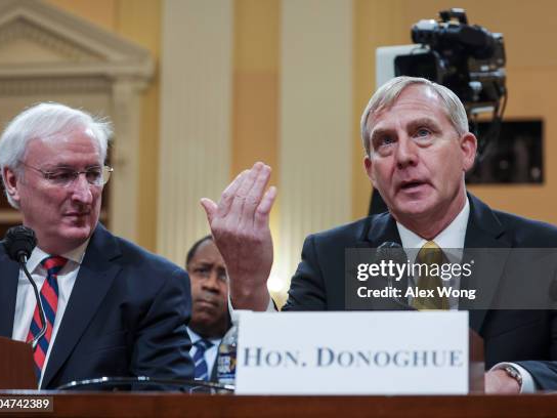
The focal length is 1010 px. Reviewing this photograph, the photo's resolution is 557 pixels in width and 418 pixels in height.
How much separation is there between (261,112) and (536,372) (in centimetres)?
612

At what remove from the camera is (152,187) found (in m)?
7.85

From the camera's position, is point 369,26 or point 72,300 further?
point 369,26

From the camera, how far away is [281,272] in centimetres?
752

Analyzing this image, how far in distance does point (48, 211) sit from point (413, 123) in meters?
1.02

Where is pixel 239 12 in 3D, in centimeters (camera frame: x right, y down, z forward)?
(-31, -154, 794)

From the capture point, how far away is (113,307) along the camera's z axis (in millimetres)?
2573

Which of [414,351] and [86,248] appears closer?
[414,351]

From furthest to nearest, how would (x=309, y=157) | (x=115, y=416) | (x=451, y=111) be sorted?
(x=309, y=157) > (x=451, y=111) > (x=115, y=416)

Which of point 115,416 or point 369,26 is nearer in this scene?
point 115,416

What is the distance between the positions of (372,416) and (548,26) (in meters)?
6.78

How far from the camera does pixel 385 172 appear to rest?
91.9 inches

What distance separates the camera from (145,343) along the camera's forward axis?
254 cm

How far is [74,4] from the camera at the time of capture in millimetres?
8228

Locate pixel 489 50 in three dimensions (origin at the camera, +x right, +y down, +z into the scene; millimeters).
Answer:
(749, -560, 3573)

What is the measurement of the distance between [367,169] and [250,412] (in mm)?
1235

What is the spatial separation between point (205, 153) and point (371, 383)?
6.43 m

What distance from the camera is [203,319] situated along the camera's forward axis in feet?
14.9

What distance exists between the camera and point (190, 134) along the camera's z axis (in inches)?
308

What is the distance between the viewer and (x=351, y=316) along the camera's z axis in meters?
1.45

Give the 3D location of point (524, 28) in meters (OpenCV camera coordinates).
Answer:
(1.86, -1.37, 7.63)

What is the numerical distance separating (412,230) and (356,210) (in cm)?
515

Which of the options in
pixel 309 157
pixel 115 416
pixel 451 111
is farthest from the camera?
pixel 309 157
